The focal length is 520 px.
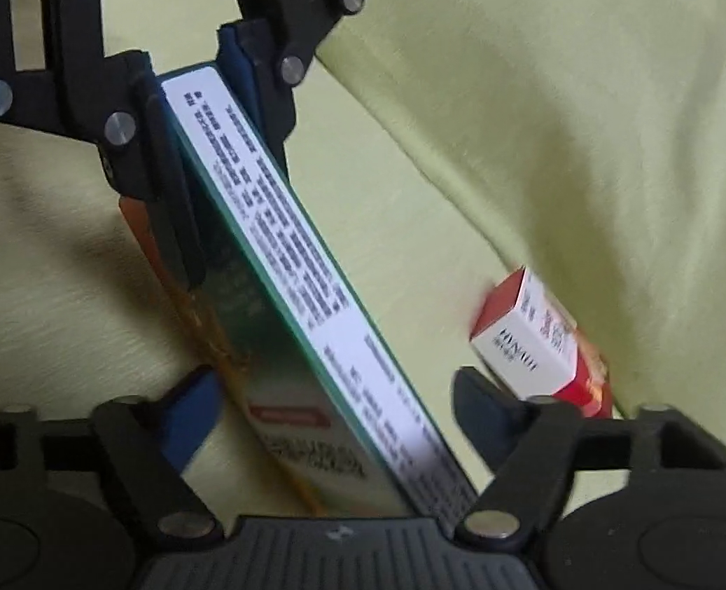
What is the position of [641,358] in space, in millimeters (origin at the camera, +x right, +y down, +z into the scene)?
(290, 71, 487)

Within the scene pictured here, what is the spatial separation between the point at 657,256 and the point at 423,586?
0.494 metres

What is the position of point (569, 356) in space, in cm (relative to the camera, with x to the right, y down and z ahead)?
(15.1, 4.7, 35.9)

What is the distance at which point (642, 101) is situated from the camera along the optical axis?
1.381ft

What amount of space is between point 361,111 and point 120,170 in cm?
41.6

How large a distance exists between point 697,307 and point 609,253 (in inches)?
4.43

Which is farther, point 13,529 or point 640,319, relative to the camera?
point 640,319

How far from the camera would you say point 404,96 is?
0.492 metres

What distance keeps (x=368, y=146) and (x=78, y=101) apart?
1.237ft

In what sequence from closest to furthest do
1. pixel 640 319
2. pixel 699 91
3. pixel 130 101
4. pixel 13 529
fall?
pixel 13 529 < pixel 130 101 < pixel 699 91 < pixel 640 319

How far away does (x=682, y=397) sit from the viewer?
1.547 feet

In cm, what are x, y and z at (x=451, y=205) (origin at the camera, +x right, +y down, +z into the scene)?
(8.7, -8.7, 50.2)

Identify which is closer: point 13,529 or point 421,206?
point 13,529

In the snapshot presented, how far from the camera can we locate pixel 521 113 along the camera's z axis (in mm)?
460

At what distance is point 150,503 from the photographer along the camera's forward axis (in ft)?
0.204

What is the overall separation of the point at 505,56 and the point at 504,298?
236 mm

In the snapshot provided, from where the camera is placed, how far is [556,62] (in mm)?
433

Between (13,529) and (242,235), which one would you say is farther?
(242,235)

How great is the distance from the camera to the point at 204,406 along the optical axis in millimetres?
122

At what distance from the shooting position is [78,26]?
0.079m

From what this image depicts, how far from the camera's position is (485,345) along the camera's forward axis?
35.0cm

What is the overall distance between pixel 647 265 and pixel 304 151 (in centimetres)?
34.4

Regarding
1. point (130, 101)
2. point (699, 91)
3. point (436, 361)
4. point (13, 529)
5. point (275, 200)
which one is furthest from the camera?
point (699, 91)
